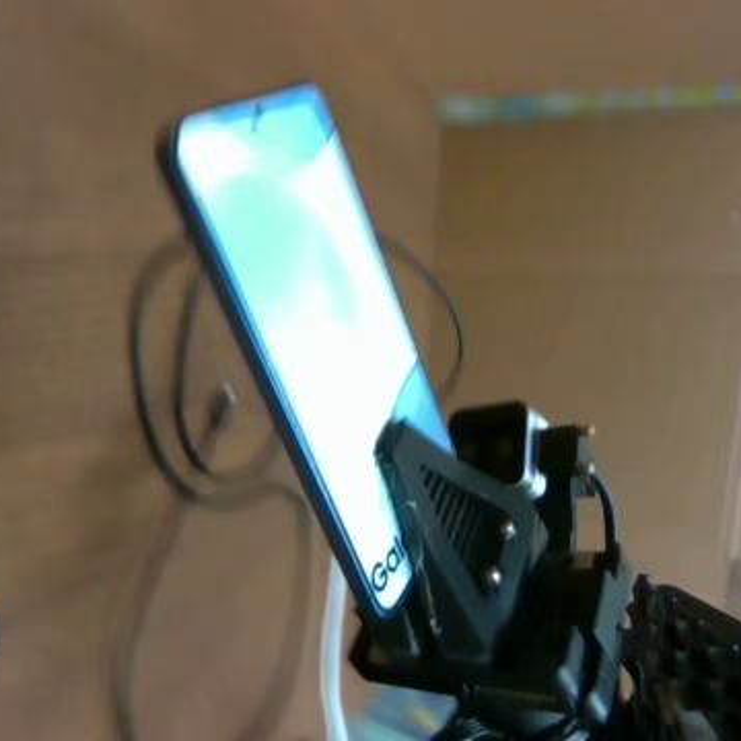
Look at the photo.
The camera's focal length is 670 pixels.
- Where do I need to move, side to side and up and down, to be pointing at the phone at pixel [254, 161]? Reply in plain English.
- To line the gripper up with the phone at pixel [254, 161], it should move 2 cm left and 4 cm up.
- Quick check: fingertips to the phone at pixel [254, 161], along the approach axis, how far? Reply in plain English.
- Only counting the approach direction, the phone at pixel [254, 161] is forward of the fingertip plane by 13 cm.
